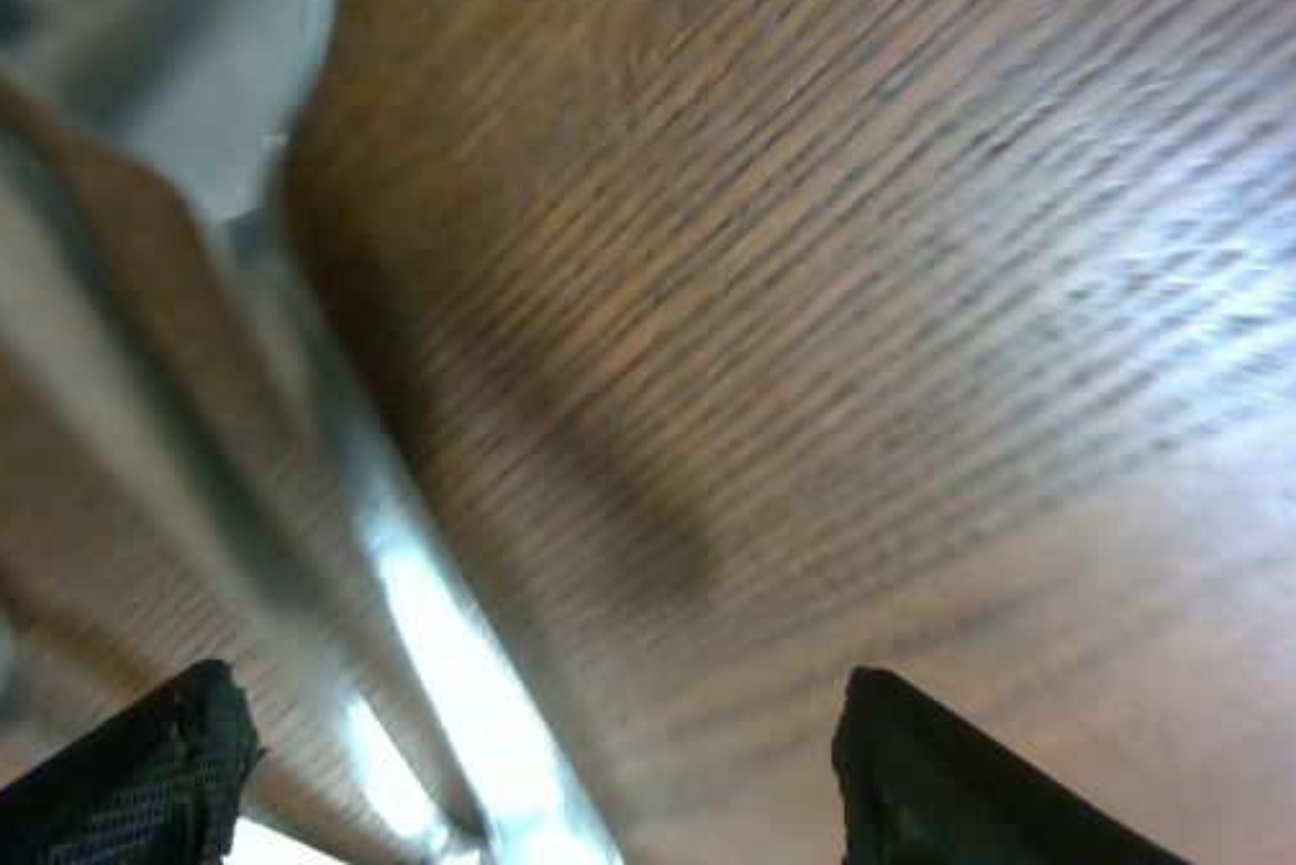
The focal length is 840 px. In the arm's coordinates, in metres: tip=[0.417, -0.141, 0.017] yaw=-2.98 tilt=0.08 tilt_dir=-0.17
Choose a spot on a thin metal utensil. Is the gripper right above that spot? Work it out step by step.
Thin metal utensil: at (165, 44)
Going straight down, the gripper lands at: (547, 594)
Offset right in the image: about -0.039 m
Offset up in the image: about 0.069 m
Image right, in the arm's axes = (cos(yaw), sin(yaw)) = (cos(-2.98), sin(-2.98)) = (-0.987, -0.161)
Image up, in the arm's axes = (-sin(yaw), cos(yaw)) = (0.161, -0.987)
Move = offset right * image right + offset up * image up = -0.039 * (-0.987, -0.161) + 0.069 * (0.161, -0.987) = (0.050, -0.062) m
Target = tip + move = (0.417, -0.141) + (0.050, -0.062) = (0.467, -0.203) m
Length of the move = sqrt(0.050^2 + (-0.062)^2) = 0.080 m
Lined up (within 0.02 m)? 0.080 >= 0.02, so no
